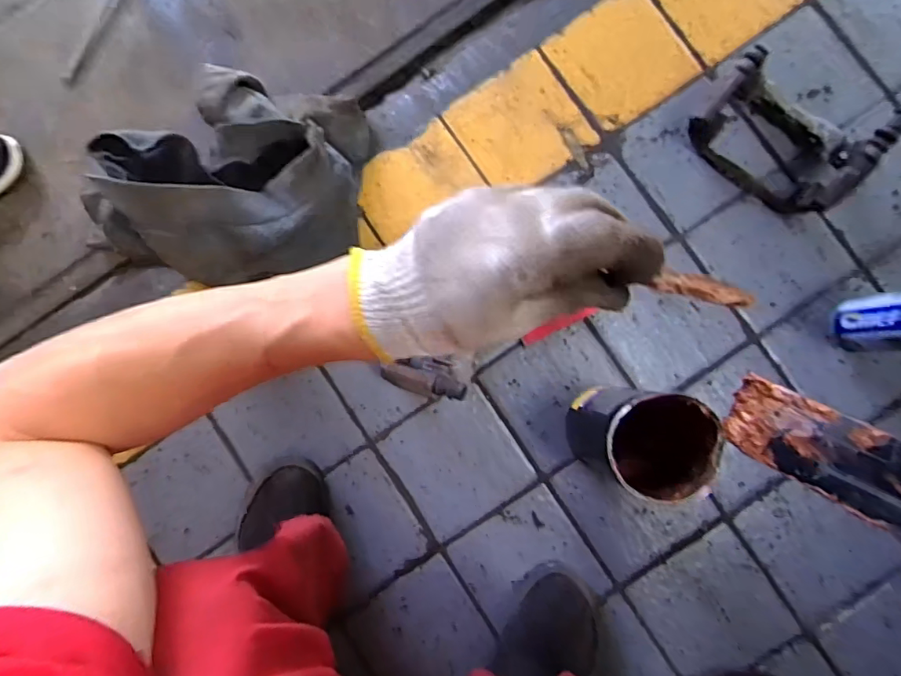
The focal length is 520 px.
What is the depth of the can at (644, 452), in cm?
54.9
